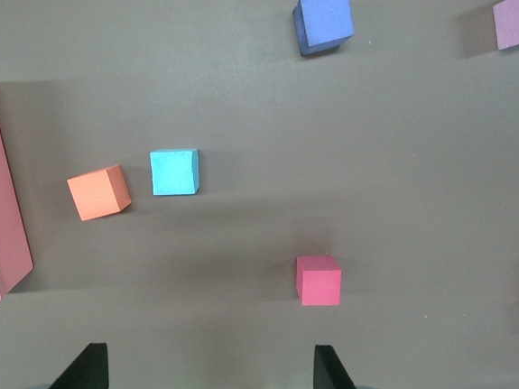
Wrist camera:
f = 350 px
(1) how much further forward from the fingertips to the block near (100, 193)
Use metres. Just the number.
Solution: 0.337
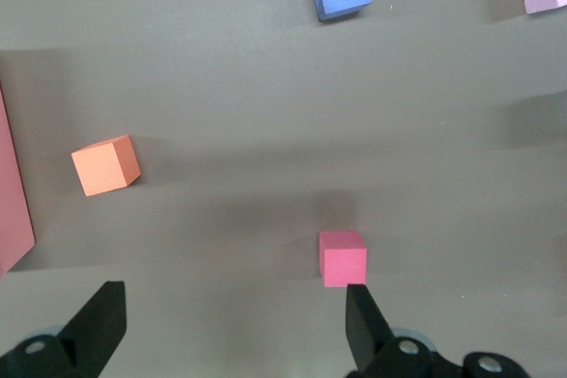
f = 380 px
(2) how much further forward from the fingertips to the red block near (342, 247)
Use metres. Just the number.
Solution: 0.353
